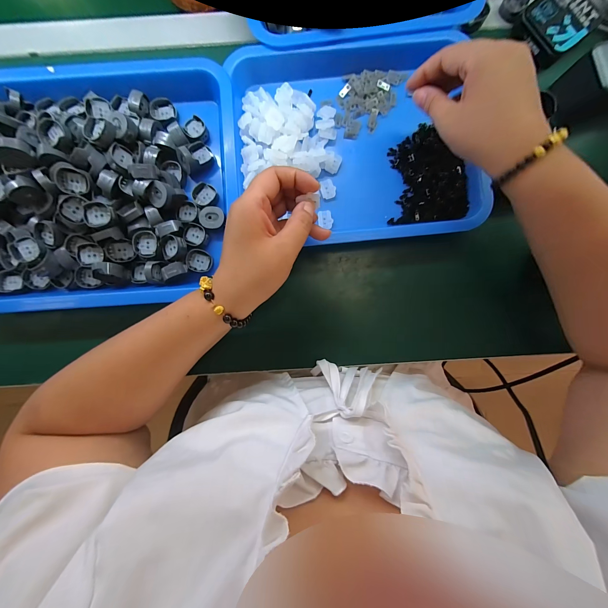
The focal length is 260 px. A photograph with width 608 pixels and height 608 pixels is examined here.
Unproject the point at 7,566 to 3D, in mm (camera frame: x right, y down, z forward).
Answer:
(-191, 169, 169)

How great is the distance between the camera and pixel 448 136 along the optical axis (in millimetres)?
235

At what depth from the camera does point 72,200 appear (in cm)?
26.8

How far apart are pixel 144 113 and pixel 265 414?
0.360 meters

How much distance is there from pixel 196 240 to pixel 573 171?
344 millimetres

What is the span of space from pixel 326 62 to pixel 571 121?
35.2 cm

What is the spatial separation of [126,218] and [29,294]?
148 millimetres

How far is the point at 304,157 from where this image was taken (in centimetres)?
28.8

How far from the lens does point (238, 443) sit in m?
0.221

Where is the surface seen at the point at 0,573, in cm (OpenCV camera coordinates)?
(-19.3, 17.2, 16.6)

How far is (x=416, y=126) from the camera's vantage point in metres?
0.310

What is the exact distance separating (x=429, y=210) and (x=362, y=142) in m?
0.113

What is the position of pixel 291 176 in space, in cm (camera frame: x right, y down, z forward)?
(-1.0, -10.6, 22.0)

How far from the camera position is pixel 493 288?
0.323 meters

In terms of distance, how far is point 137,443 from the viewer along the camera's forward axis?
0.903ft

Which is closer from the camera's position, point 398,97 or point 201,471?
point 201,471

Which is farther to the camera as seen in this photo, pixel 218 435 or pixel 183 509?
pixel 218 435

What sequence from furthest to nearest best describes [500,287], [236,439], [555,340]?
[500,287]
[555,340]
[236,439]

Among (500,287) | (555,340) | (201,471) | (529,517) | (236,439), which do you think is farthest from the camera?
(500,287)

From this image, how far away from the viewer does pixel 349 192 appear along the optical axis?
1.017 feet

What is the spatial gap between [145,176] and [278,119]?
153 millimetres

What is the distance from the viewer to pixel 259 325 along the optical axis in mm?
344

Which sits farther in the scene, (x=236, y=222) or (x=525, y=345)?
(x=525, y=345)
